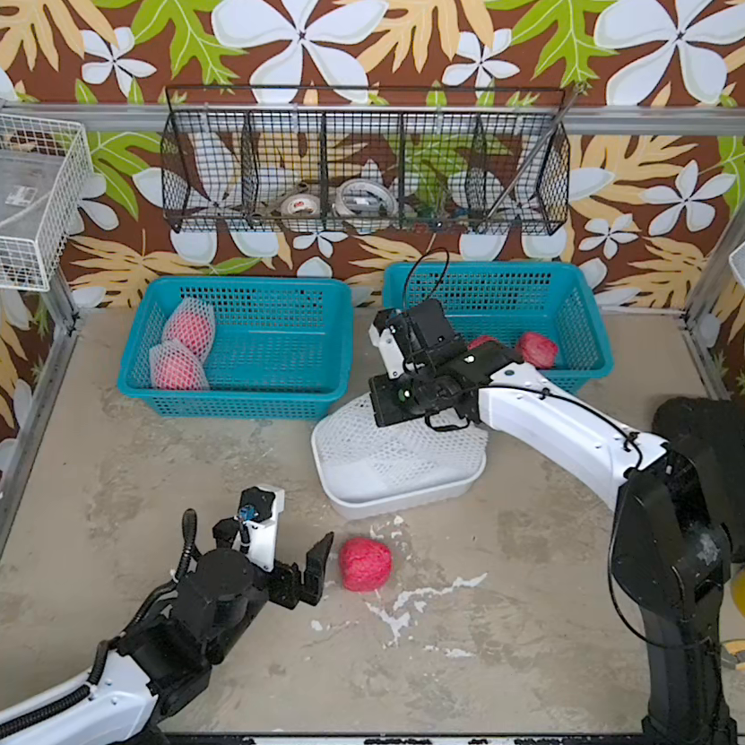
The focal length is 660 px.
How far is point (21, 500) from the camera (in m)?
0.985
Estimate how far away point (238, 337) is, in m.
1.190
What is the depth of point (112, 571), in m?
0.918
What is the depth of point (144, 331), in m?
1.079
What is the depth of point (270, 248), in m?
1.160
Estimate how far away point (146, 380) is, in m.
1.056
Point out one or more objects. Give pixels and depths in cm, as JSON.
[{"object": "tape roll in wire basket", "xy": [295, 205], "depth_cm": 98.0}, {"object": "silver object in wire basket", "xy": [366, 199], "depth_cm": 98.7}]
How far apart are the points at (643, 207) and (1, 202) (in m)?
0.983
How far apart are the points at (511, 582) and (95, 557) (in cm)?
58.8
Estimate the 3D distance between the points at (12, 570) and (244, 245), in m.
0.625
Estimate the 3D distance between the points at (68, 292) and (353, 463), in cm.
66.6
